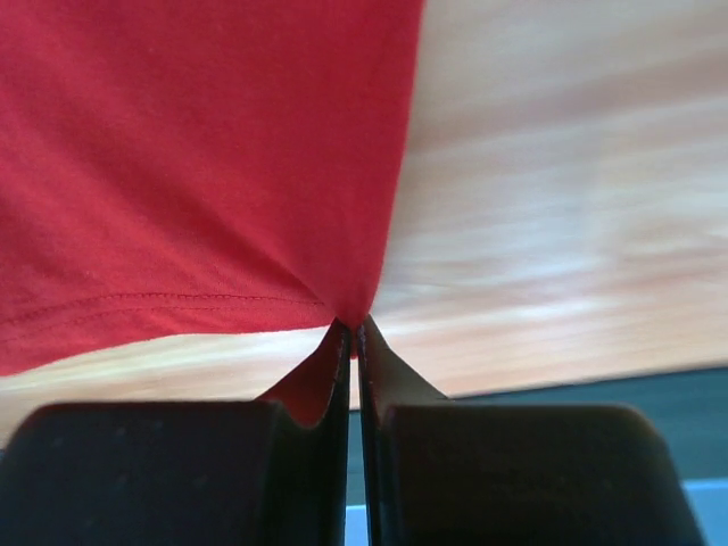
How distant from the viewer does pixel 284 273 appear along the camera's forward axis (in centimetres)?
13.1

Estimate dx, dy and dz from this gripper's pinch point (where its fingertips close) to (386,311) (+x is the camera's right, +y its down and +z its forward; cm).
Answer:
(1.0, -0.7, 0.3)

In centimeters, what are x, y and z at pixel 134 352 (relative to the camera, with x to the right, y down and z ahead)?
(-9.1, 3.3, 17.7)

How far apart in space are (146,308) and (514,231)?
0.119 m

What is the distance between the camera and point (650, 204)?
11.5cm

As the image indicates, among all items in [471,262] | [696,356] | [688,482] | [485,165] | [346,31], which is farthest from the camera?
[688,482]

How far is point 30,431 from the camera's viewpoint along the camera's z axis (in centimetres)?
3.3

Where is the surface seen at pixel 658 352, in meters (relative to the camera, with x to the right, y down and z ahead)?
(0.111, 0.030, 0.162)

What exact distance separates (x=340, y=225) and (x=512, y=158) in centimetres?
4.6

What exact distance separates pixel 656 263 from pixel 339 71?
109mm

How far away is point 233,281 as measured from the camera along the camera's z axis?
13.4cm

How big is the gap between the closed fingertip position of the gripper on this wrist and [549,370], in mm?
83

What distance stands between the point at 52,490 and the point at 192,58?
0.084 metres

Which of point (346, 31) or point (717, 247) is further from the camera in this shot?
point (717, 247)

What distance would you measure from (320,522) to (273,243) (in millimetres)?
76

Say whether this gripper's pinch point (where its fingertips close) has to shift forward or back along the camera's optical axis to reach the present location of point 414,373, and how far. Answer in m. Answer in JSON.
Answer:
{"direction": "back", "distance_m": 0.051}

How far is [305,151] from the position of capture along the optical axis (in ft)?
0.340

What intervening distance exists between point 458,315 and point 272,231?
7.1 centimetres

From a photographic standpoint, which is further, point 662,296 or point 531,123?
point 662,296

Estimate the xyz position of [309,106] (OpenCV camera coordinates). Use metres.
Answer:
(-0.011, -0.036, 0.096)

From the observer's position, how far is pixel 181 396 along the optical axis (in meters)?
0.203

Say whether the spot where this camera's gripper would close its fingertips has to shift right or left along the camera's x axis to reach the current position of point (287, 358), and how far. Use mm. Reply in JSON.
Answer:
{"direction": "left", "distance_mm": 27}

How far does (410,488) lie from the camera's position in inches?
1.23

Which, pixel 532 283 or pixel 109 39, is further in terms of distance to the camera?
pixel 532 283

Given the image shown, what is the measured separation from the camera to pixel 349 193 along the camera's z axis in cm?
11.1

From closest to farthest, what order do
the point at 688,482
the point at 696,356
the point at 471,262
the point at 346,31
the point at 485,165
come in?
the point at 346,31
the point at 485,165
the point at 471,262
the point at 696,356
the point at 688,482

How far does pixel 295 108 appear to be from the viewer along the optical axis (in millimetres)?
96
